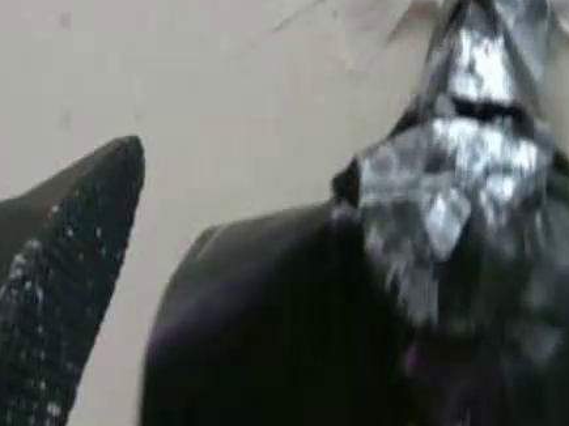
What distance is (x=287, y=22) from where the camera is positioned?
0.961 ft

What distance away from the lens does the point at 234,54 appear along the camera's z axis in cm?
30.4

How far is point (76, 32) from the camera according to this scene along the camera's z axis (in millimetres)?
328

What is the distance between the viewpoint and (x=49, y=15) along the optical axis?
1.085 ft
